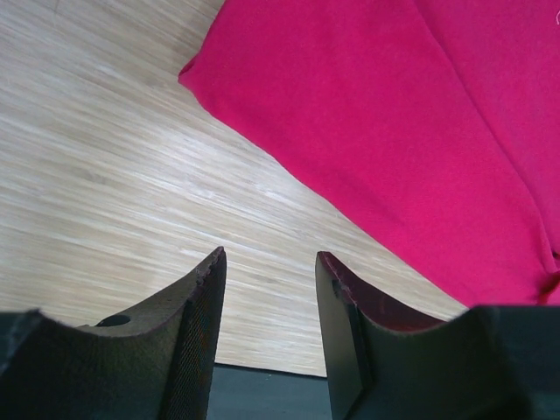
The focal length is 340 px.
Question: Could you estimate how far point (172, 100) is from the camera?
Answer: 19.3 cm

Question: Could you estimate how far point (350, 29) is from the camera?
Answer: 19.0 cm

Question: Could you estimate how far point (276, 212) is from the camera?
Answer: 25.2 cm

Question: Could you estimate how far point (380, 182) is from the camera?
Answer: 25.5 cm

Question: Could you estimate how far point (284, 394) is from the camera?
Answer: 39.1 cm

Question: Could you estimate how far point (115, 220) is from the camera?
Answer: 22.5 cm

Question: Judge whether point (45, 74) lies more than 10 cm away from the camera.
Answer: yes

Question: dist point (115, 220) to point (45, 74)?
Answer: 9.3 cm

